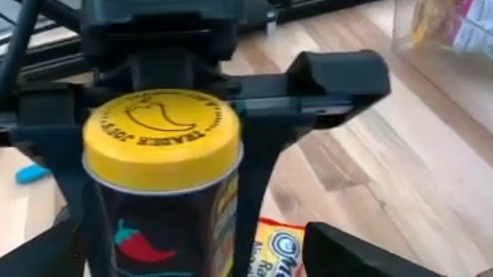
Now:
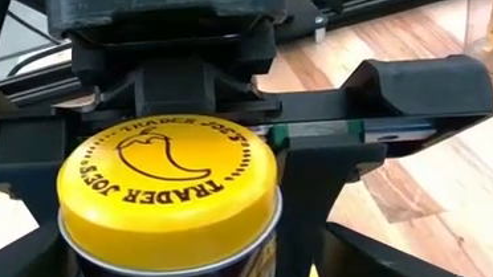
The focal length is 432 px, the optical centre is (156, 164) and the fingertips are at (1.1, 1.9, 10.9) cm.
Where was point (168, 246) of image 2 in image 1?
[166, 173]
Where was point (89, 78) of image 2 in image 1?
[92, 61]
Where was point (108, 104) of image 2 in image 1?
[106, 81]
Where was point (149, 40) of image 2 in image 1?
[143, 32]
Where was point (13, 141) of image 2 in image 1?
[32, 109]
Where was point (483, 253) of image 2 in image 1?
[399, 214]
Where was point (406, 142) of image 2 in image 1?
[333, 115]
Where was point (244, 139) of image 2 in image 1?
[216, 105]
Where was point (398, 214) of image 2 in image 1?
[334, 183]
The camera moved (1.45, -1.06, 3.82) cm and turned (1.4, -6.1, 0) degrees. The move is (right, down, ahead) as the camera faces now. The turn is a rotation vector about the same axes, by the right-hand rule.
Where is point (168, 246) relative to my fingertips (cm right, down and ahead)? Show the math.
In image 1: (166, 173)
Lens distortion: small
Corrected for the turn = (166, 173) rotated by (-1.4, 6.1, 0) degrees = (212, 184)
Shift in y = 184 − 246 = -62 px
Pixels from centre = 184 − 164 = 20 px
Depth = (focal length × move down − pixels from centre × move ahead) ÷ shift = (432 × (-1.06) − 20 × 3.82) ÷ (-62) = (-457.92 − 76.4) ÷ (-62) = -534.32 ÷ (-62) = 8.6 cm
Right of the camera = (x − centre x) × depth ÷ focal length = (168 − 156) × 8.6 ÷ 432 = 0.2 cm
Down from the camera = (y − centre y) × depth ÷ focal length = (246 − 164) × 8.6 ÷ 432 = 1.6 cm
Offset = (right, down, depth) − fingertips = (0.2, 1.6, 8.6) − (1.1, 1.9, 10.9) = (-0.9, -0.3, -2.3) cm
Between the fingers? maybe
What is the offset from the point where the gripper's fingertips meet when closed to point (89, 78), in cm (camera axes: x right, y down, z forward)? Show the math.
In image 1: (92, 61)
Lens distortion: small
Corrected for the turn = (92, 61) rotated by (-1.4, 6.1, 0) degrees = (139, 73)
Shift in x = 139 − 89 = 50 px
Pixels from centre = 139 − 156 = -17 px
Depth = (focal length × move right − pixels from centre × move ahead) ÷ shift = (432 × 1.45 − (-17) × 3.82) ÷ 50 = (626.4 − (-64.94)) ÷ 50 = 691.34 ÷ 50 = 13.8 cm
Right of the camera = (x − centre x) × depth ÷ focal length = (89 − 156) × 13.8 ÷ 432 = -2.1 cm
Down from the camera = (y − centre y) × depth ÷ focal length = (78 − 164) × 13.8 ÷ 432 = -2.7 cm
Offset = (right, down, depth) − fingertips = (-2.1, -2.7, 13.8) − (1.1, 1.9, 10.9) = (-3.2, -4.6, 2.9) cm
Between the fingers? no
